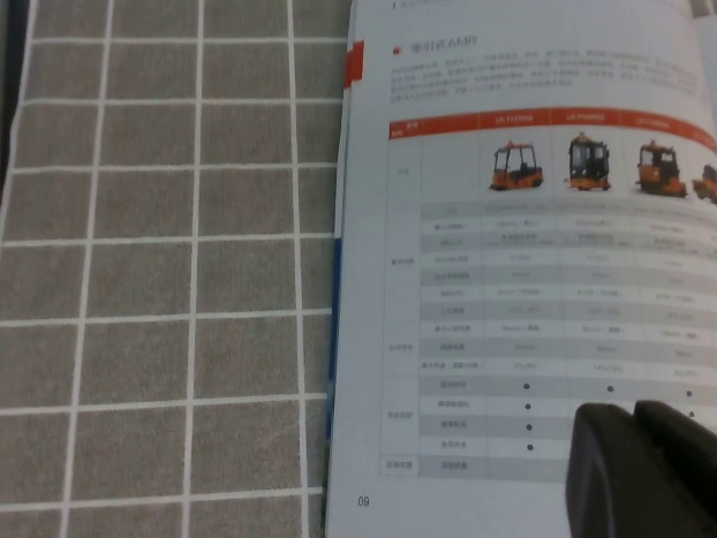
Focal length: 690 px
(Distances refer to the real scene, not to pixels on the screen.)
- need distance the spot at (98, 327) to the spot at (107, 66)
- About 6.0 inches
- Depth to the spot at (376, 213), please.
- About 13.5 inches
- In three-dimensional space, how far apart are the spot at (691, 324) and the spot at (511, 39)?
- About 6.5 inches
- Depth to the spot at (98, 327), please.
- About 12.9 inches
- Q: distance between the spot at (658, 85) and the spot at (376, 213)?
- About 6.0 inches
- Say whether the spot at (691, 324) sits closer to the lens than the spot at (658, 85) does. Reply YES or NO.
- YES
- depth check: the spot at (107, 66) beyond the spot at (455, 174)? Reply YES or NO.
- YES
